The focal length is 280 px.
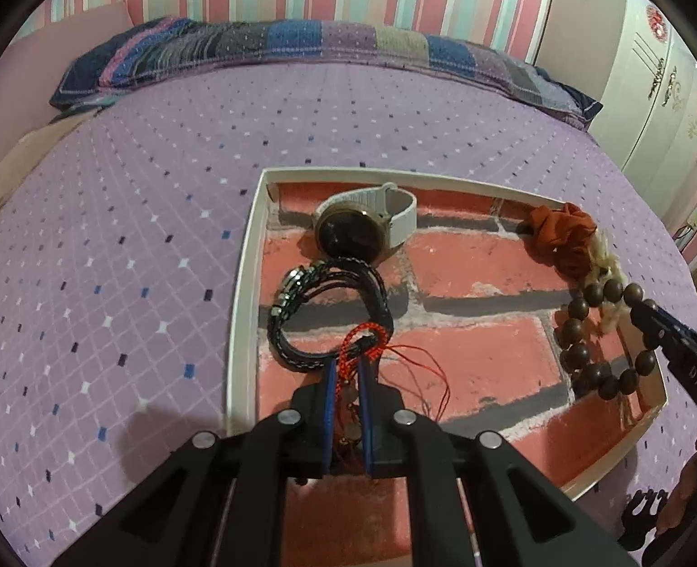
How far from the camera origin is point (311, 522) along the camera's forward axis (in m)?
0.09

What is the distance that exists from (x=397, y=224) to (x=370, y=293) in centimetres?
4.5

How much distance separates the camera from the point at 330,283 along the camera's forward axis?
17.1cm

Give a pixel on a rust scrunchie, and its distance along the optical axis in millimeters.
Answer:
[564,233], 186 millimeters

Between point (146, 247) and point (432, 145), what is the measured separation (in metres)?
0.33

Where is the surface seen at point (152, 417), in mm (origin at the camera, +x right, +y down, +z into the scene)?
(-107, 73, 111)

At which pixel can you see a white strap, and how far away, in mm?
(403, 226), 172 mm

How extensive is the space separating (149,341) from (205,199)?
135mm

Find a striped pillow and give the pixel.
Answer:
[299,42]

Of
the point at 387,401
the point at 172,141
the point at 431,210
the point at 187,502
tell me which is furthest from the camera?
the point at 172,141

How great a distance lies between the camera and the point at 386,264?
0.616ft

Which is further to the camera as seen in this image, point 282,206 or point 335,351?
point 282,206

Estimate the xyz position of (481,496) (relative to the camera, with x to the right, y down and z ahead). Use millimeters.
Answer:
(33, 51, 47)

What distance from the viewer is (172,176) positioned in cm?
23.8

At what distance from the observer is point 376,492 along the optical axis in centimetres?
10.5

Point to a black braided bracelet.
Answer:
(330, 310)

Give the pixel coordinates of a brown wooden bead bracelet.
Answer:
[593,337]

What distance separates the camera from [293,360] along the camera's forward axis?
0.452ft

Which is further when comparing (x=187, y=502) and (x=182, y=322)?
(x=182, y=322)

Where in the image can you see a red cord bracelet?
(362,342)

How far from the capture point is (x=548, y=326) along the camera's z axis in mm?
173

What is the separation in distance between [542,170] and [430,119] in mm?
198

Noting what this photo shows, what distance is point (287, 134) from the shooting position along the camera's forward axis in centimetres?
29.3
